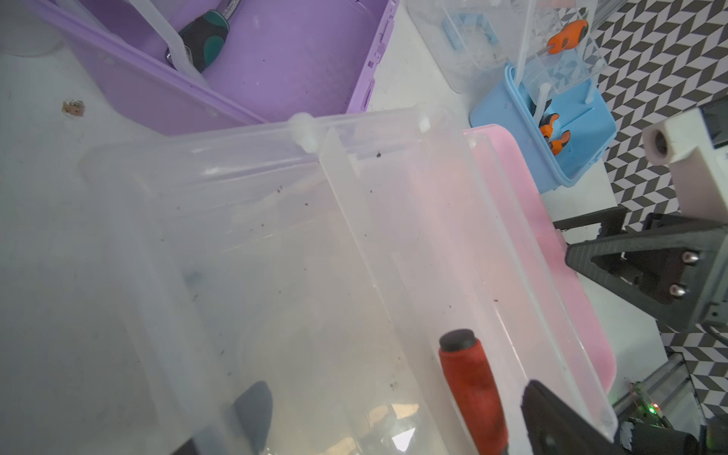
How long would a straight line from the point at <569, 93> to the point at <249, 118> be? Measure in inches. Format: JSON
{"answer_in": 23.0}
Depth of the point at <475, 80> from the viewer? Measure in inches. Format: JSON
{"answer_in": 13.9}
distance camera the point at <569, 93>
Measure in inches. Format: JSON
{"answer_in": 19.1}
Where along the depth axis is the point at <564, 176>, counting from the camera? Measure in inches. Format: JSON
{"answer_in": 13.1}
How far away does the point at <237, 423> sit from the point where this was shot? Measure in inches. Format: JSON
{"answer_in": 3.0}
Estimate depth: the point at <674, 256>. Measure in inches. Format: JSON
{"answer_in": 6.6}
